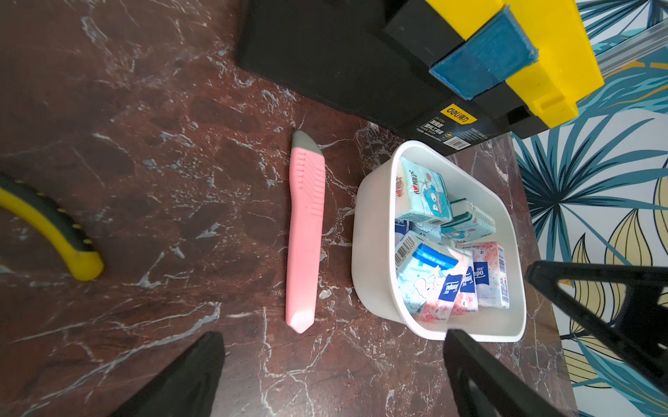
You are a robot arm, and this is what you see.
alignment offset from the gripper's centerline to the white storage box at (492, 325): right by 7.4 inches, then down by 6.0 inches
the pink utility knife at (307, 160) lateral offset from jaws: left by 0.9 inches
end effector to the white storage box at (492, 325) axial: 4.9 inches
